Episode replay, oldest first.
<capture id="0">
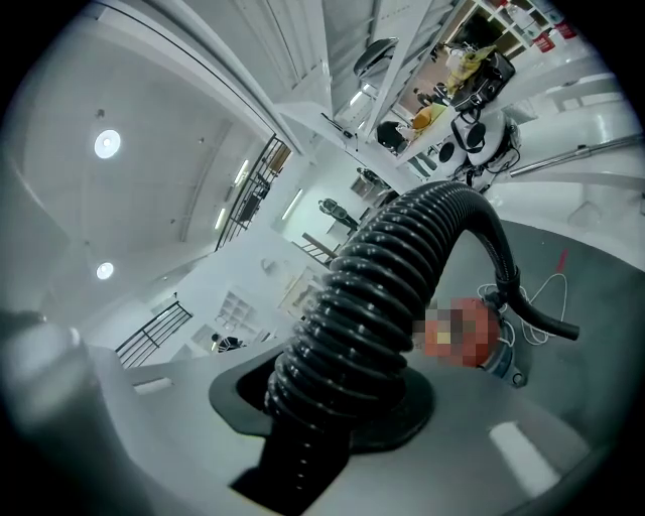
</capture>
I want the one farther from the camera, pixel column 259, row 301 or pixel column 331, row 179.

pixel column 331, row 179

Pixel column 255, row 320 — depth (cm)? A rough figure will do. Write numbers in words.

three hundred forty-one centimetres

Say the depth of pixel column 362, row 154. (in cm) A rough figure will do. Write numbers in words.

one hundred forty-six centimetres

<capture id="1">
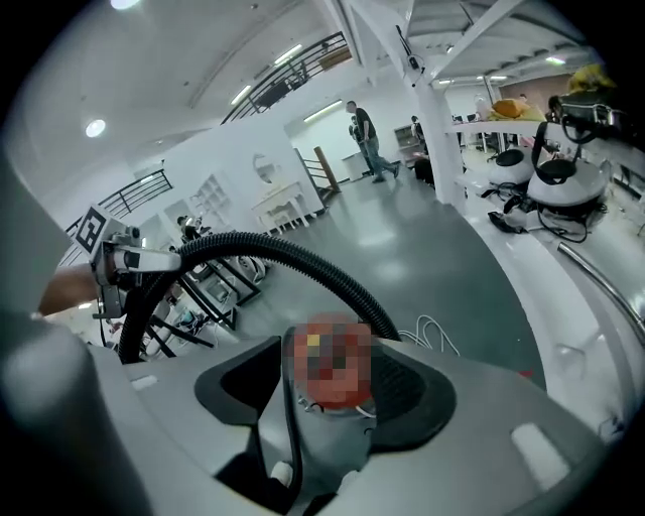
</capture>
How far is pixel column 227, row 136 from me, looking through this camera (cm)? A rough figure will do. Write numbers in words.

two hundred twenty-two centimetres

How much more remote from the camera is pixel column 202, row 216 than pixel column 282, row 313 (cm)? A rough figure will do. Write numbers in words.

two hundred twelve centimetres

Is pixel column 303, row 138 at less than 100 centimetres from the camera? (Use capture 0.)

no

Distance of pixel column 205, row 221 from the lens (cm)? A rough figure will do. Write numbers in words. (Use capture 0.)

five hundred one centimetres

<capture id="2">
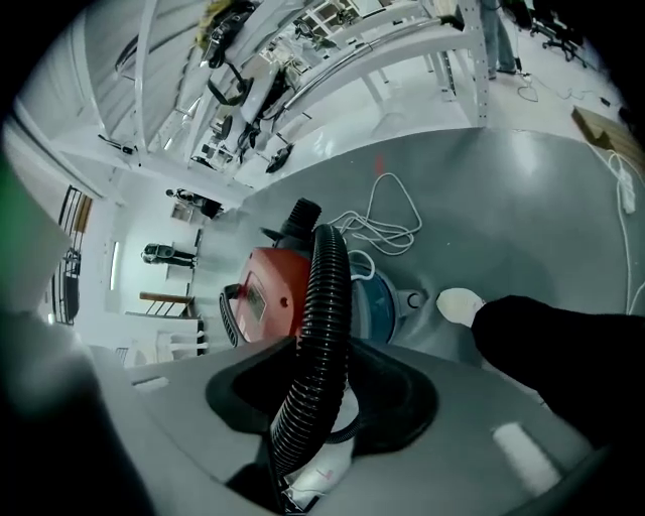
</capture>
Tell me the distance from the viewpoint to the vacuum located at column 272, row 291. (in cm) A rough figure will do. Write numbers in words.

eighteen centimetres

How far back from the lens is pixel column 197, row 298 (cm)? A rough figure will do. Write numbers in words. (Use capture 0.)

three hundred forty-six centimetres

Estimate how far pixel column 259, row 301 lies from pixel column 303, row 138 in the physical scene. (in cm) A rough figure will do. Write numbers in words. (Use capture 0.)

three hundred seventy-nine centimetres

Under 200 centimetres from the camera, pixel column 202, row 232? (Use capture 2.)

no

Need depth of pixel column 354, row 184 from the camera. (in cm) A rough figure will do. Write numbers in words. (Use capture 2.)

sixty-six centimetres

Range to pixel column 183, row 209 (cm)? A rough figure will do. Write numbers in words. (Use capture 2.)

three hundred thirty-four centimetres

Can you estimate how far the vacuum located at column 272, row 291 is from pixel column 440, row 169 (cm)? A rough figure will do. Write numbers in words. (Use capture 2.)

sixty-seven centimetres

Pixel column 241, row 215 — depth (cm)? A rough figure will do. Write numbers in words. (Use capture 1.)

three hundred eleven centimetres

